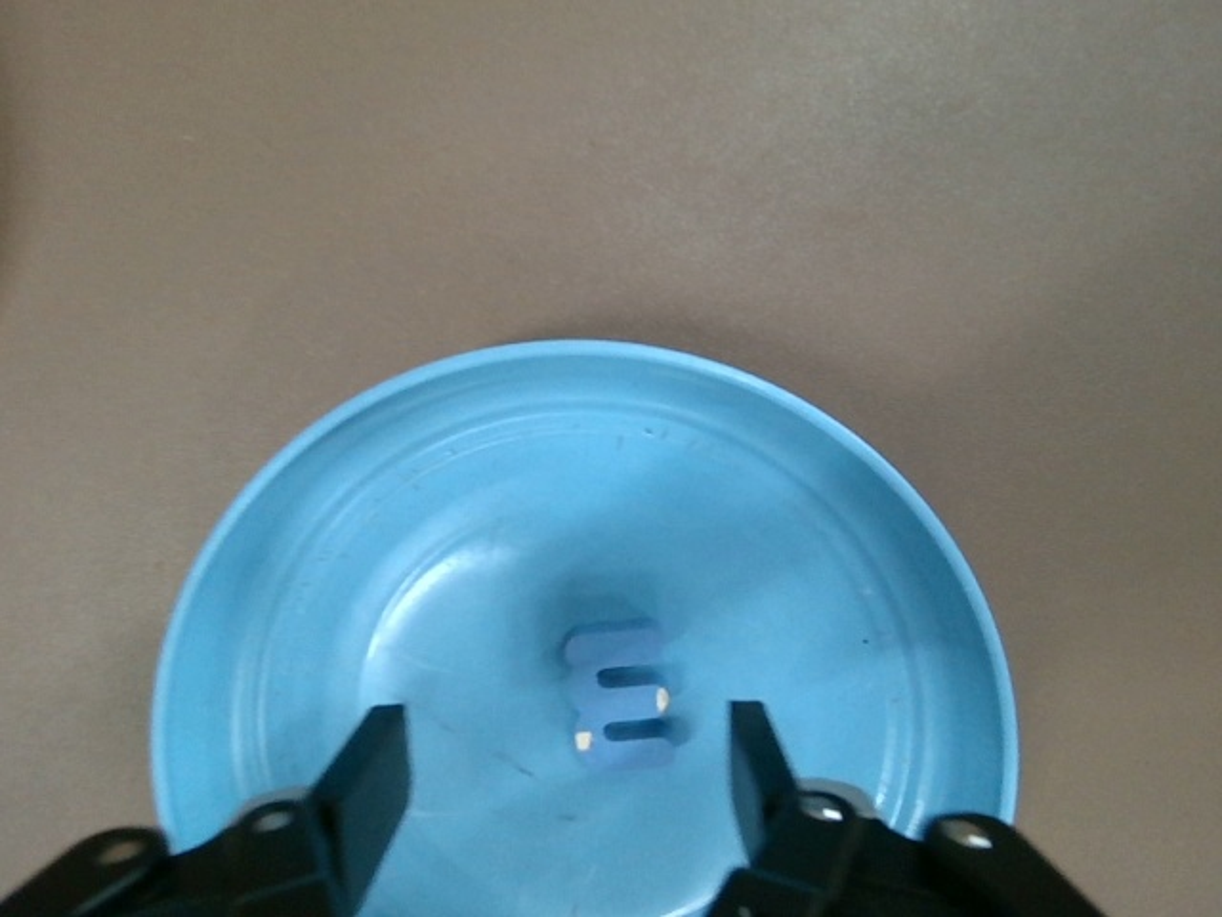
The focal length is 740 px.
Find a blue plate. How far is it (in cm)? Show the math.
Position in the image: (506, 501)
Opposite edges: (170, 629), (993, 629)
Size in pixels = 993 − 170 = 823 px
Physical size ≈ 18.3 cm
Distance = focal length × physical size ÷ size in pixels = 740 × 18.3 ÷ 823 = 16.5 cm
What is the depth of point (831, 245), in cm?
17.9
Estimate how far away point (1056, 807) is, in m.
0.195
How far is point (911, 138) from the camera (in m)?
0.175
